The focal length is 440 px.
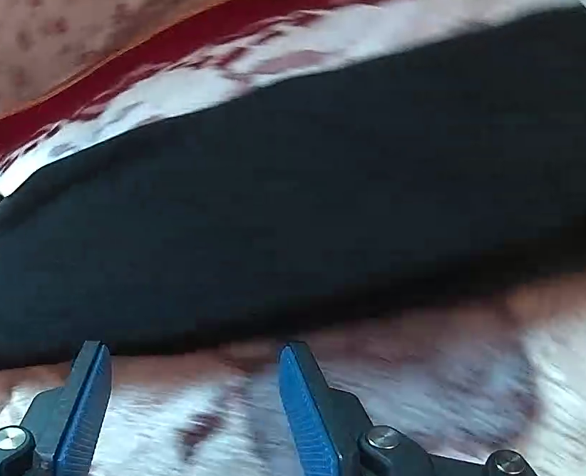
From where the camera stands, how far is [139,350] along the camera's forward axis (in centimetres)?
15.0

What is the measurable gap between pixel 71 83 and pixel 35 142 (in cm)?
11.8

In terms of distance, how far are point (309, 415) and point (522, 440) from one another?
0.060 m

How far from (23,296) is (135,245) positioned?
0.235ft

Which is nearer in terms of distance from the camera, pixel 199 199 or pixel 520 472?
pixel 520 472

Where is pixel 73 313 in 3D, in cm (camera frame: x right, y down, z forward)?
(-9.0, 3.2, 16.4)

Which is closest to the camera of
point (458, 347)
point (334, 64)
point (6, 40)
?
point (458, 347)

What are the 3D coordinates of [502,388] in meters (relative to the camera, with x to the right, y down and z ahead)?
(0.061, 0.041, 0.109)

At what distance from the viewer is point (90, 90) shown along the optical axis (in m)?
0.404

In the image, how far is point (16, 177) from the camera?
1.139 ft

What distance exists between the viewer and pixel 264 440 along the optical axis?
12.4 centimetres

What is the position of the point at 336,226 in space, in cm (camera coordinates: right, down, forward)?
(1.4, -0.3, 14.1)

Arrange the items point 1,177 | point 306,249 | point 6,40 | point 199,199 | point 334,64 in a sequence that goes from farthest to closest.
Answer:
point 6,40, point 1,177, point 334,64, point 199,199, point 306,249

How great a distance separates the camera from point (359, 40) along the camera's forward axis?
0.228 metres

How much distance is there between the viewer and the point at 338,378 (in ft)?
0.425

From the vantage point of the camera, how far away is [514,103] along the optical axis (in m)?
0.145

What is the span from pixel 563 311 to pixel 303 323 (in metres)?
0.082

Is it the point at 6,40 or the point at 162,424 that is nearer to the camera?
the point at 162,424

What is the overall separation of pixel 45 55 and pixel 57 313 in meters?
0.424

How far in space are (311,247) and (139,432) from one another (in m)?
0.088

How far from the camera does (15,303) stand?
0.183m

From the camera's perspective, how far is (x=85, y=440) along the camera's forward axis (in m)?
0.081

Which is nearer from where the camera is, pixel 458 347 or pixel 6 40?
pixel 458 347
